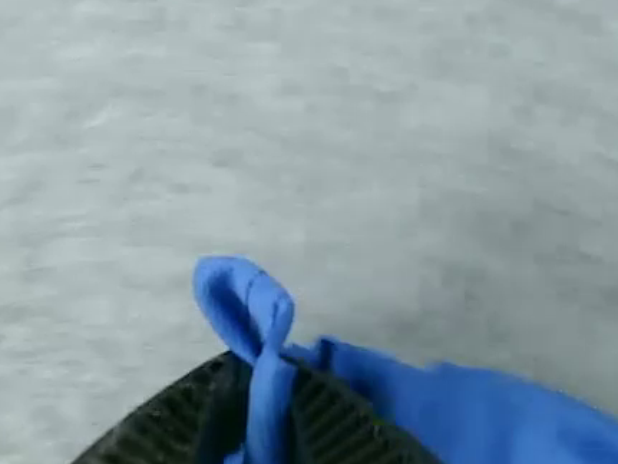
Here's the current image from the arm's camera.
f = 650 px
Please determine how far apart the point at x=273, y=46 and the point at x=600, y=55 are. Report lengths in millimeters.
113 mm

Compute the norm of the vector from the point at x=400, y=46 to the point at x=412, y=249. Report lengths in millimeters.
73 mm

Could you estimate how far the point at x=192, y=66 is from the camera? Report lengths in millimeters.
248 mm

